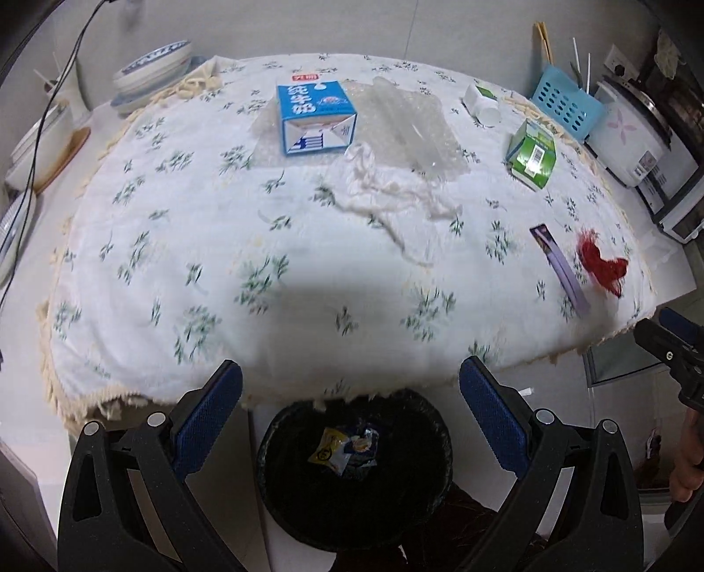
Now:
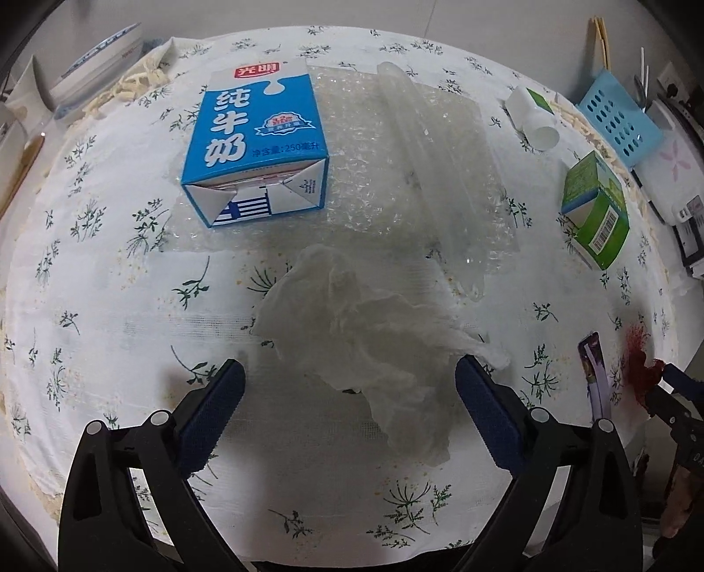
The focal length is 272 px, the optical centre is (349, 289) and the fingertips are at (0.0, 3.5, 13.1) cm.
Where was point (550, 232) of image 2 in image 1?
[496, 168]
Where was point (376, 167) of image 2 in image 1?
[376, 132]
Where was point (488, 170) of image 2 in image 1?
[447, 134]
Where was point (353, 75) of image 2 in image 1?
[357, 86]
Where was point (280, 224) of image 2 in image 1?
[326, 155]
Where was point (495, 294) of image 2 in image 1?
[457, 192]
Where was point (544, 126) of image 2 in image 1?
[488, 108]
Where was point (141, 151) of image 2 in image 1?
[214, 124]
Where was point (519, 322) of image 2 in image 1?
[476, 206]
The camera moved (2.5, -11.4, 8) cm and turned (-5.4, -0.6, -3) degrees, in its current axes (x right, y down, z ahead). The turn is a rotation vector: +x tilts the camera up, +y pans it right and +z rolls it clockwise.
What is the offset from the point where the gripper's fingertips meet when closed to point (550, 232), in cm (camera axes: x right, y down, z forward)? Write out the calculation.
In image 1: (496, 168)
Lens distortion: too large to triangulate
Estimated depth ~ 16.8 cm
Right of the camera ~ 15.9 cm
Down from the camera ~ -4.5 cm
Offset = (right, down, depth) - fingertips = (15.9, -4.5, 16.8) - (0.0, 3.5, 13.1) = (15.9, -8.0, 3.7) cm
Between the fingers? no
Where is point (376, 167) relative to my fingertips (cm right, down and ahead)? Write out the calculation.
In image 1: (376, 132)
Lens distortion: too large to triangulate
Estimated depth ~ 16.2 cm
Right of the camera ~ 1.8 cm
Down from the camera ~ -7.8 cm
Offset = (right, down, depth) - fingertips = (1.8, -7.8, 16.2) - (0.0, 3.5, 13.1) = (1.8, -11.3, 3.1) cm
Between the fingers? no
